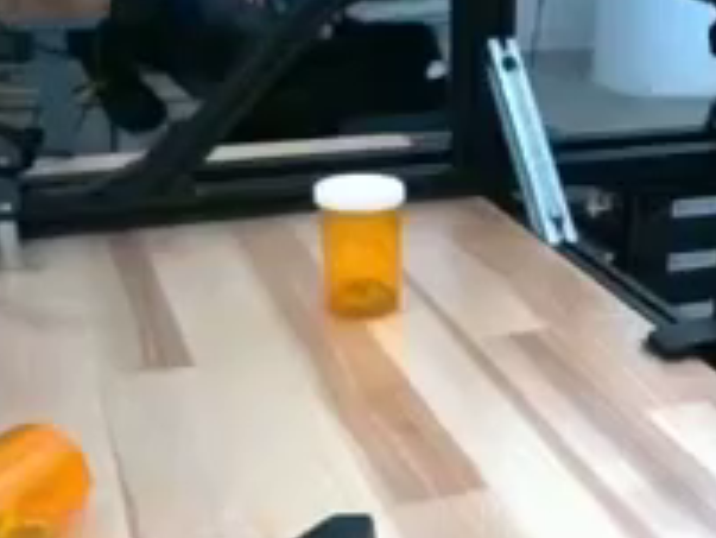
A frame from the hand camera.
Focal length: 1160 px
The distance between the lens and the spot at <511, 497> is 445 millimeters.
Measured from the camera, the spot at <575, 489> is 445 millimeters away.
The actual distance between the spot at <511, 497> and the spot at <671, 400> is close to 114 millimeters.
Comparing how far the spot at <464, 532> and the spot at <671, 400> are from the camera, the nearer is the spot at <464, 532>.
The distance from the camera to the spot at <30, 194> minus the distance to the spot at <589, 418> comes out to 255 millimeters.
